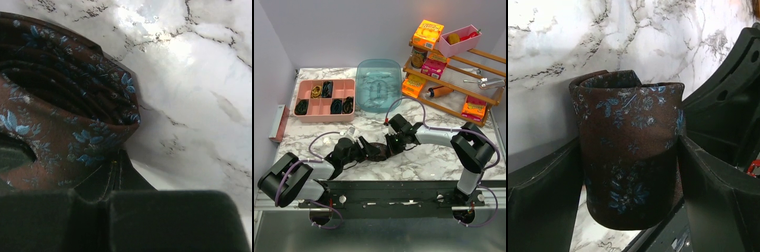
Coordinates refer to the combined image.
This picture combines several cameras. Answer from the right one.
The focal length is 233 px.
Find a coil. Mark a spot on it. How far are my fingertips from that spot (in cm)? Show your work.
Where the fingertips would meet: pixel (630, 141), depth: about 14.9 cm
Coil: pixel (627, 145), depth: about 11.1 cm
Forward = object depth - fingertip depth = 11.1 - 14.9 = -3.8 cm
Right of the fingertips: about 0.0 cm
Down from the fingertips: about -0.3 cm
Total distance = sqrt(forward^2 + right^2 + down^2) = sqrt((-3.8)^2 + 0.0^2 + (-0.3)^2) = 3.8 cm
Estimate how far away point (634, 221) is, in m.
0.121
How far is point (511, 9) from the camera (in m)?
0.104
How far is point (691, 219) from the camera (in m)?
0.113
